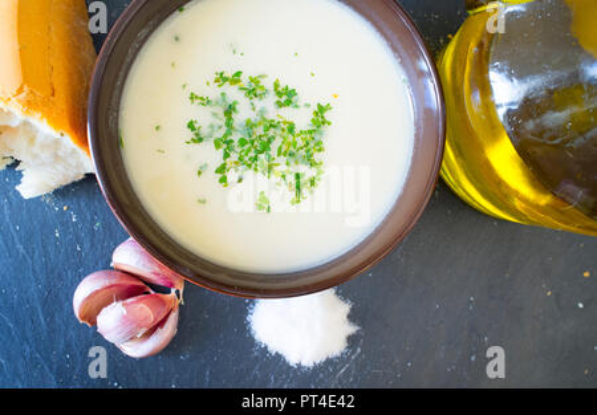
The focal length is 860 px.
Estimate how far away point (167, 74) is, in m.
0.332
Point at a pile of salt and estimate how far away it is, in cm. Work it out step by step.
Location: (303, 326)
Endpoints: (250, 324), (357, 328)
Apparent span = √((357 − 250)² + (328 − 324)²) = 107 px
Real span ≈ 4.7 cm
Distance = focal length × real span / apparent span = 860 × 4.7 / 107 = 37.8 cm
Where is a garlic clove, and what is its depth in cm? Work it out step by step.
Location: (133, 316)
Endpoints: (97, 330), (177, 298)
Apparent span = √((177 − 97)² + (330 − 298)²) = 86 px
Real span ≈ 3.6 cm
Distance = focal length × real span / apparent span = 860 × 3.6 / 86 = 36.0 cm
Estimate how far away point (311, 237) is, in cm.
33.7
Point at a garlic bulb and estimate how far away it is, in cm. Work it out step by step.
Location: (132, 301)
Endpoints: (108, 271), (165, 346)
Apparent span = √((165 − 108)² + (346 − 271)²) = 94 px
Real span ≈ 4.0 cm
Distance = focal length × real span / apparent span = 860 × 4.0 / 94 = 36.6 cm
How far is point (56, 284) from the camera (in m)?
0.374
